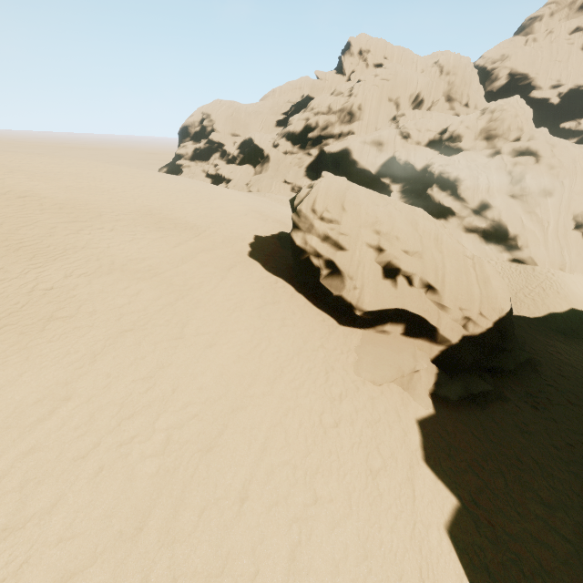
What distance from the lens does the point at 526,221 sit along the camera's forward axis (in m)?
22.8

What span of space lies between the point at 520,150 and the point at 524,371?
25.9 m

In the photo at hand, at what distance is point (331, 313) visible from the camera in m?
11.1

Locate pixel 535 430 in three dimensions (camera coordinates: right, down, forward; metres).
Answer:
(7.35, 4.19, 8.79)

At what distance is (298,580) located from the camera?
4.25 meters

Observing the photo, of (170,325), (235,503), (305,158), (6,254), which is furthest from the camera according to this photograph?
(305,158)

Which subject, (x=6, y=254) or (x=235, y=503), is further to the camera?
(x=6, y=254)

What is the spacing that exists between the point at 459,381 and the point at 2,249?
1431 centimetres

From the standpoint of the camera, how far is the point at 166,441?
520cm

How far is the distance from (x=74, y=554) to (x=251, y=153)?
5688cm

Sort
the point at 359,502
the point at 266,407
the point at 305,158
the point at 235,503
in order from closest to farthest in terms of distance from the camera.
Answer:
the point at 235,503, the point at 359,502, the point at 266,407, the point at 305,158

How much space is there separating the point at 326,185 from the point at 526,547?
441 inches

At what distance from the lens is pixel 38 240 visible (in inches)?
358

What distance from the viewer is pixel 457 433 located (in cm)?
784

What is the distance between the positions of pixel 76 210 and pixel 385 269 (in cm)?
1224

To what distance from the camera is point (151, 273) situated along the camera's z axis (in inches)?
360

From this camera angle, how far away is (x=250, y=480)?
516cm

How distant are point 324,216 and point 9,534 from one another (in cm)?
1058

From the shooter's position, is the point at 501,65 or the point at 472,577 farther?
the point at 501,65

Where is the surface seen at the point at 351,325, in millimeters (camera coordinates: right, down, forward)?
(2208, 1264, 10789)

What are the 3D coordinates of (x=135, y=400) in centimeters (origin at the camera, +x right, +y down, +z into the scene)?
(-302, 210, 564)

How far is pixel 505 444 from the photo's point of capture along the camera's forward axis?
8.04 metres

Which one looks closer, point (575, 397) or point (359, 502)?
point (359, 502)
